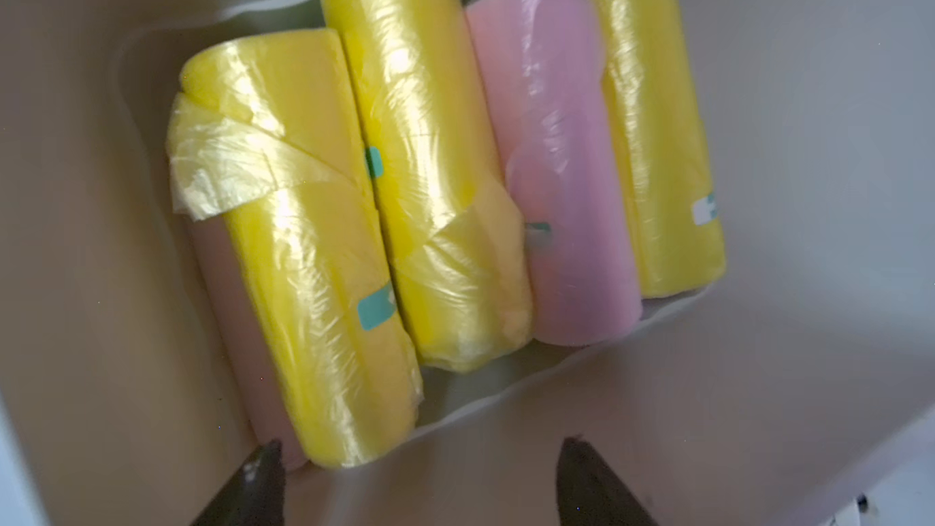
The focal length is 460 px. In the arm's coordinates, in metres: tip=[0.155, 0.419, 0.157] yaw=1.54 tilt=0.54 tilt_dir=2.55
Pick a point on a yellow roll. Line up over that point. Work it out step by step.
Yellow roll: at (454, 231)
Going straight down, the gripper lands at: (372, 377)
Offset right in the image ≈ 0.029 m
Offset up in the image ≈ 0.044 m
Image right, in the arm's axes = (cos(yaw), sin(yaw)) = (cos(1.54), sin(1.54)) = (0.031, 1.000)
Image up, in the arm's axes = (-sin(yaw), cos(yaw)) = (-1.000, 0.031)
Move = offset right · image right + offset up · image up = 0.029 · (0.031, 1.000) + 0.044 · (-1.000, 0.031) = (-0.043, 0.030) m
Target = tip + move = (0.155, 0.419) + (-0.043, 0.030) = (0.112, 0.449) m
Distance to move = √((-0.043)² + 0.030²) = 0.052 m
Lined up to begin with (within 0.02 m)? 0.052 ≥ 0.02, so no
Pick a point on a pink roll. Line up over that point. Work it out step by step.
Pink roll: at (536, 33)
Going straight down, the gripper lands at: (372, 377)
Offset right in the image ≈ 0.059 m
Offset up in the image ≈ 0.110 m
Image right, in the arm's axes = (cos(yaw), sin(yaw)) = (cos(1.54), sin(1.54)) = (0.031, 1.000)
Image up, in the arm's axes = (-sin(yaw), cos(yaw)) = (-1.000, 0.031)
Move = offset right · image right + offset up · image up = 0.059 · (0.031, 1.000) + 0.110 · (-1.000, 0.031) = (-0.108, 0.062) m
Target = tip + move = (0.155, 0.419) + (-0.108, 0.062) = (0.047, 0.481) m
Distance to move = √((-0.108)² + 0.062²) = 0.125 m
Lined up to begin with (within 0.02 m)? 0.125 ≥ 0.02, so no
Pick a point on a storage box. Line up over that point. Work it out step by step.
Storage box: at (758, 403)
Going straight down, the gripper lands at: (372, 377)
Offset right in the image ≈ 0.148 m
Offset up in the image ≈ -0.018 m
Image right, in the arm's axes = (cos(yaw), sin(yaw)) = (cos(1.54), sin(1.54)) = (0.031, 1.000)
Image up, in the arm's axes = (-sin(yaw), cos(yaw)) = (-1.000, 0.031)
Move = offset right · image right + offset up · image up = 0.148 · (0.031, 1.000) + (-0.018) · (-1.000, 0.031) = (0.023, 0.147) m
Target = tip + move = (0.155, 0.419) + (0.023, 0.147) = (0.178, 0.566) m
Distance to move = √(0.023² + 0.147²) = 0.149 m
Lined up to begin with (within 0.02 m)? 0.149 ≥ 0.02, so no
